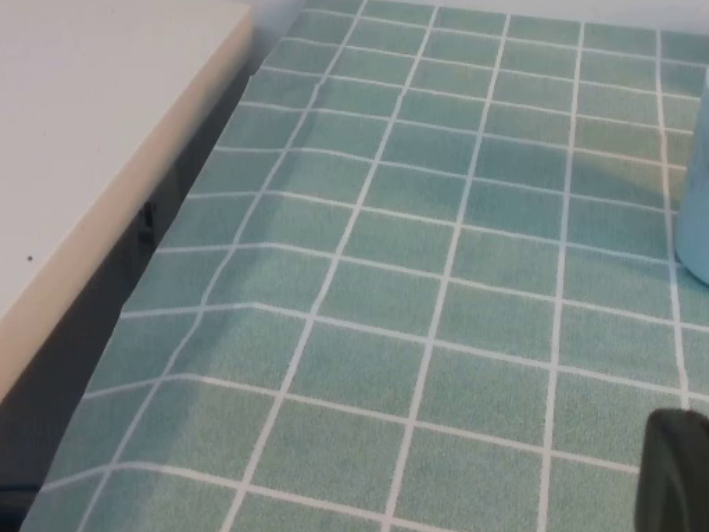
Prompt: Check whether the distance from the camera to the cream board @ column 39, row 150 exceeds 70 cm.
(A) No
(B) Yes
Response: A

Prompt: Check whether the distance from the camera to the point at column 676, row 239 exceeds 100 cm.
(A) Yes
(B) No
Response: B

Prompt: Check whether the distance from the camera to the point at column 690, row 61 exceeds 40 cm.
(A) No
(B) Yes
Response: B

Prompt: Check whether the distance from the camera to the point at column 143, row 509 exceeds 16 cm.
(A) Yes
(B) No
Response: A

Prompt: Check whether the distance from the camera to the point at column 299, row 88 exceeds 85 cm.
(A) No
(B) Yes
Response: A

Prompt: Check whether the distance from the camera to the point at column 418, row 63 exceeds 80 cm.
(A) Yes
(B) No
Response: B

